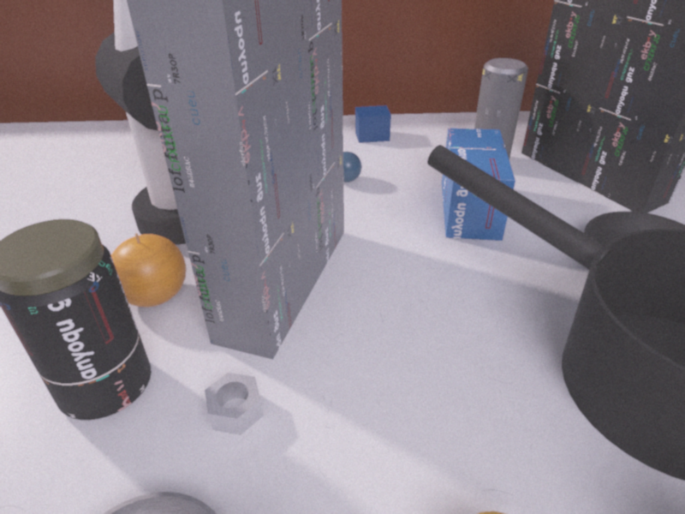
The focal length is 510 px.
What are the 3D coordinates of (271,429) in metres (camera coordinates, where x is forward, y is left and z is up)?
(0.383, 0.053, -0.128)

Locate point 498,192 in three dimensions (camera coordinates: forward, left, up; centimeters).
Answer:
(43.9, -13.3, 5.5)

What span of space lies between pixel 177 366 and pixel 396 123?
54.6 centimetres

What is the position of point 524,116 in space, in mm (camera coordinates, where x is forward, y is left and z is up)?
(840, -297, 229)

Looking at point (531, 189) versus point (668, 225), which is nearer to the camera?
point (668, 225)

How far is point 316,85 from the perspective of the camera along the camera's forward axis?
417 mm

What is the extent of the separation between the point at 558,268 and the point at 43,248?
0.460 m

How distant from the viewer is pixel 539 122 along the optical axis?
689mm

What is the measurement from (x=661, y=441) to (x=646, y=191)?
1.138 ft

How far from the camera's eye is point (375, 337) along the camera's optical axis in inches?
17.92

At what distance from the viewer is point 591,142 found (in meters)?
0.630

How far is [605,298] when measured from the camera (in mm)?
449

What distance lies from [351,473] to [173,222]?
12.89 inches

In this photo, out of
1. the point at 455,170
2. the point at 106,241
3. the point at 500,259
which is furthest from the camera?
the point at 106,241

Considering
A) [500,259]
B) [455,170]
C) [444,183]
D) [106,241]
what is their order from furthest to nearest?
[444,183], [106,241], [500,259], [455,170]

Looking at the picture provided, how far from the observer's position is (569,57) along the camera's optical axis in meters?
0.619

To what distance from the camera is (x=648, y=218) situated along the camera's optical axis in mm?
554

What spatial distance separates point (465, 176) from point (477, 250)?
0.408 feet

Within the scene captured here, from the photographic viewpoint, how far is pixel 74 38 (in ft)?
2.780

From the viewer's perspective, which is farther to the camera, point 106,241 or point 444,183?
point 444,183

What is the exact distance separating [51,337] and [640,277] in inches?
18.07

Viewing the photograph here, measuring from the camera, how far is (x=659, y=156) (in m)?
0.562

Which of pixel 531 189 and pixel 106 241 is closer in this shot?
pixel 106 241
